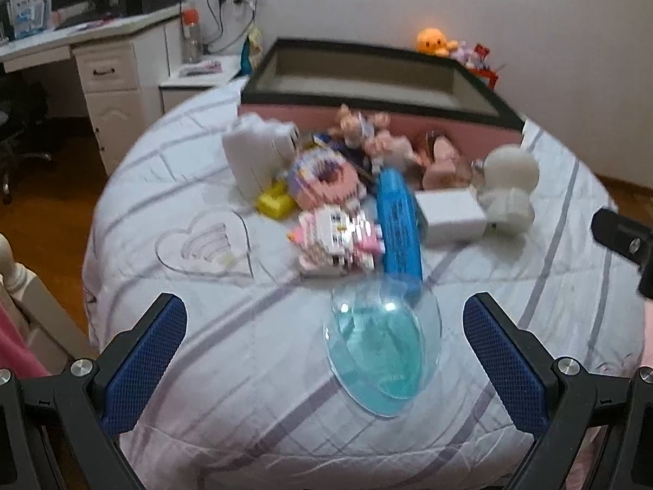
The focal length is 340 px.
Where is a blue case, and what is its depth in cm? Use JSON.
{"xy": [397, 210], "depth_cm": 22.4}
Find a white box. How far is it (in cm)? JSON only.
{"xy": [452, 215], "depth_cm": 22.8}
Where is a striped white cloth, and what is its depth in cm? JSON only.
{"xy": [249, 419], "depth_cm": 13.2}
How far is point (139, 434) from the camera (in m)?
0.13
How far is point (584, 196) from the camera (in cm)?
29.4
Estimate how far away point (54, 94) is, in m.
1.66
